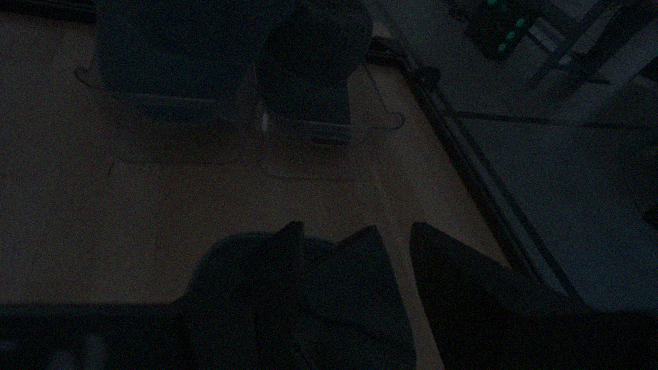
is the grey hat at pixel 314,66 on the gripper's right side no
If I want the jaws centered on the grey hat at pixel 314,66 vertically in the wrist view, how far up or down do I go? To line the gripper up with the grey hat at pixel 314,66 in its own frame, it must move 4.9 centimetres up.
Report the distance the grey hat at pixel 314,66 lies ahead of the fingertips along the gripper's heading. The approach-axis offset between the TCP and the grey hat at pixel 314,66 is 36.4 centimetres.
